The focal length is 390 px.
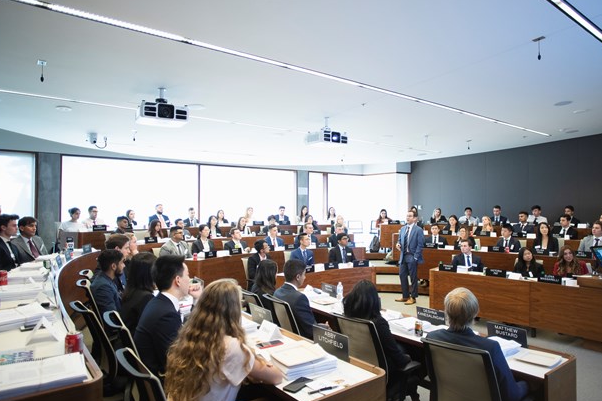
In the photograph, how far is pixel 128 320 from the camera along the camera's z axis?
2905mm

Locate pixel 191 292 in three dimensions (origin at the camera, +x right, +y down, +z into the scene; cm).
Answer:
(-100, 84, 364)

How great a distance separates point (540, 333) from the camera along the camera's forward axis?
506cm

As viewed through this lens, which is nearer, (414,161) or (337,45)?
(337,45)

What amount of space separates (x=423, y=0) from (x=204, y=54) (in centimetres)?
222

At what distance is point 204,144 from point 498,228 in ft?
25.0

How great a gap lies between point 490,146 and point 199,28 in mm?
9652

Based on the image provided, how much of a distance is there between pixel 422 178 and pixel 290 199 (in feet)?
16.8

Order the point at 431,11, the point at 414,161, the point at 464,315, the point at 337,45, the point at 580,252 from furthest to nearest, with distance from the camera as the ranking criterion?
the point at 414,161, the point at 580,252, the point at 337,45, the point at 431,11, the point at 464,315

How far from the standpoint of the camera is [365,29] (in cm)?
343

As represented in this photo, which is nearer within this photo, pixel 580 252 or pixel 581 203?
pixel 580 252

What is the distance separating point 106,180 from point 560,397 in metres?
11.5

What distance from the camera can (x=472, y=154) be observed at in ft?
41.7

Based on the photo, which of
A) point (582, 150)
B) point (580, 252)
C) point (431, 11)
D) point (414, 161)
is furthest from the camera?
point (414, 161)

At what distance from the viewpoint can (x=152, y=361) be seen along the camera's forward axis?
7.40 feet

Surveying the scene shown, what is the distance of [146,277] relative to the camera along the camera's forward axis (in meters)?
3.03

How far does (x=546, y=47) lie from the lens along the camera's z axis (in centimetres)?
383

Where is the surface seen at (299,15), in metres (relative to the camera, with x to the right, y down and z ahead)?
(-0.01, -1.54, 3.19)

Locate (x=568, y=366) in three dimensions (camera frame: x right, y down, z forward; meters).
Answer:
(1.67, 1.03, 2.42)

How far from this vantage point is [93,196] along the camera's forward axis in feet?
35.9

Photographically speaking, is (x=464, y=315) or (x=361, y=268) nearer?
(x=464, y=315)

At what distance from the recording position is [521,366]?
2.39 m

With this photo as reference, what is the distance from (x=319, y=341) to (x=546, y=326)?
140 inches
